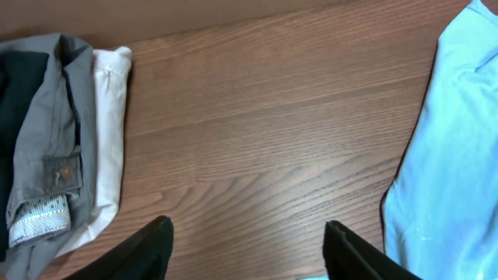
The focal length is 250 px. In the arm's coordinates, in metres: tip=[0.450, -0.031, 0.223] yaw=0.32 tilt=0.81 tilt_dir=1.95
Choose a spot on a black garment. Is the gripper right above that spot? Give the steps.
Black garment: pixel (23, 64)
Where the gripper would land: (259, 231)
Error right in the picture ≈ -0.240 m
Error up in the picture ≈ 0.161 m
Picture right, in the arm's axes = (cos(yaw), sin(yaw)) = (cos(0.32), sin(0.32)) = (0.949, 0.315)
Picture up, in the arm's axes = (-sin(yaw), cos(yaw)) = (-0.315, 0.949)
Move = error right * picture right + error up * picture up = -0.240 * (0.949, 0.315) + 0.161 * (-0.315, 0.949) = (-0.278, 0.077) m
New position = tip + move = (0.450, -0.031) + (-0.278, 0.077) = (0.172, 0.046) m
Length of the move = sqrt((-0.278)^2 + 0.077^2) = 0.288 m
Lined up (within 0.02 m)? 0.288 >= 0.02, so no
